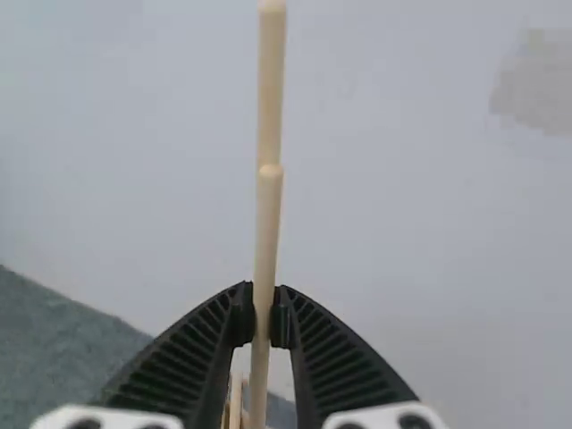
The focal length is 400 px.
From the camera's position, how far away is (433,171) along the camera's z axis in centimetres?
29.2

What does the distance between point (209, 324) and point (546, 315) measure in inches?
11.57

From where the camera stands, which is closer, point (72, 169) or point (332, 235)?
point (332, 235)

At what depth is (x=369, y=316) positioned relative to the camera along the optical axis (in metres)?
0.35

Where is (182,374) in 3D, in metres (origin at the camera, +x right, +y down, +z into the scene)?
(-0.024, 0.034, 0.086)

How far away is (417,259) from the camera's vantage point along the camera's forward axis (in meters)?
0.32

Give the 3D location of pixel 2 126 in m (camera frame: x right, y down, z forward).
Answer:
(-0.298, -0.090, 0.409)

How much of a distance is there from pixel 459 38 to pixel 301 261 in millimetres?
205

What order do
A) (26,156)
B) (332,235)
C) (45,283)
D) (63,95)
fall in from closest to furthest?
(332,235), (63,95), (26,156), (45,283)

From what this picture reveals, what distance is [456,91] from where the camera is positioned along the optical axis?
0.27m

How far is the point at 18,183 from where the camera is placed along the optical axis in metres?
0.43

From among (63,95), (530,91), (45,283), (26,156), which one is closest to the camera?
(530,91)

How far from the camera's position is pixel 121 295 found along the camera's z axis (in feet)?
1.43

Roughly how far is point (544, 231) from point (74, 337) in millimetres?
435

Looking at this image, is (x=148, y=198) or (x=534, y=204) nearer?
(x=534, y=204)

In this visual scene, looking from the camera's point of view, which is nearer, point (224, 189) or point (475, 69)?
point (475, 69)

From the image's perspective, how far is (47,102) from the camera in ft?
1.25

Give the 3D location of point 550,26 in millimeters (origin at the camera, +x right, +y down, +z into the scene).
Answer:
(155, -115, 244)

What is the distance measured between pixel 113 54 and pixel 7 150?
17.9 cm

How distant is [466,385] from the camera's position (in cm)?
34.9

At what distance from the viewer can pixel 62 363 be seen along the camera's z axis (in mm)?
384

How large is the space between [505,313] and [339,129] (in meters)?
0.19

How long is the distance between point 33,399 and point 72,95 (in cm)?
27.0
